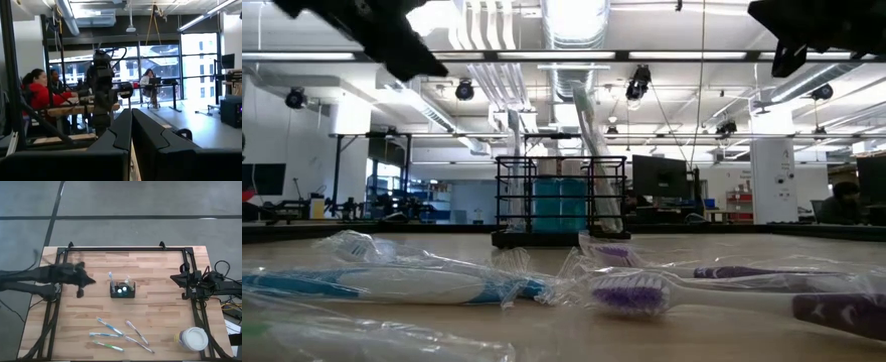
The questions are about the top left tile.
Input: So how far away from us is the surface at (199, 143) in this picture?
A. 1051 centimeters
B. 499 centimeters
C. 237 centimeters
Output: C
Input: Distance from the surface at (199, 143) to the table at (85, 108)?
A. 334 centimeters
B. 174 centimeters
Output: B
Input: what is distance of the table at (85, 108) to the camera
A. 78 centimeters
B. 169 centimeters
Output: B
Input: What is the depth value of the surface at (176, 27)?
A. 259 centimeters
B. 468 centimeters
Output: B
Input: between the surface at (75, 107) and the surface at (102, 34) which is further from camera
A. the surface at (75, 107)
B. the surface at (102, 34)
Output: B
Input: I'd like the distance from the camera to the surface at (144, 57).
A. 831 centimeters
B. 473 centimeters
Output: B
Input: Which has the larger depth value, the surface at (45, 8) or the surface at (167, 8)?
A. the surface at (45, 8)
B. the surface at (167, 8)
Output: B
